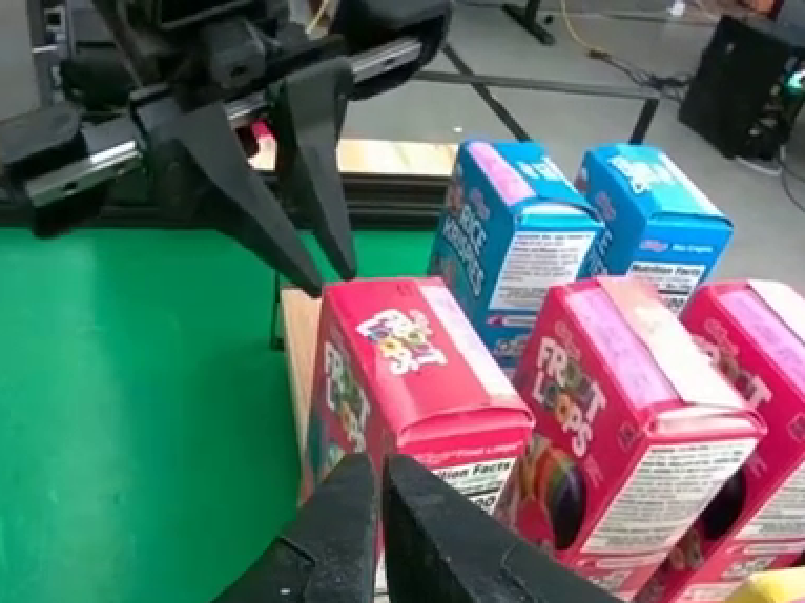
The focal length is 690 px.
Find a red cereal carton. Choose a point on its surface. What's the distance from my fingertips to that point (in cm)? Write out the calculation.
Where the fingertips would meet: pixel (392, 491), depth ≈ 10.9 cm
Red cereal carton: pixel (650, 431), depth ≈ 19.3 cm
Ahead = object depth - fingertip depth = 19.3 - 10.9 = 8.4 cm
Right of the fingertips ≈ 8.1 cm
Down from the fingertips ≈ -0.2 cm
Distance = √(ahead² + right² + down²) = √(8.4² + 8.1² + (-0.2)²) = 11.7 cm
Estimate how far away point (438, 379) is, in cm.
19.4
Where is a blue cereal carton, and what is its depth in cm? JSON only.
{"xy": [520, 230], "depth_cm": 27.8}
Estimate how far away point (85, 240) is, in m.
0.522
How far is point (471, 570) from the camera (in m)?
0.068
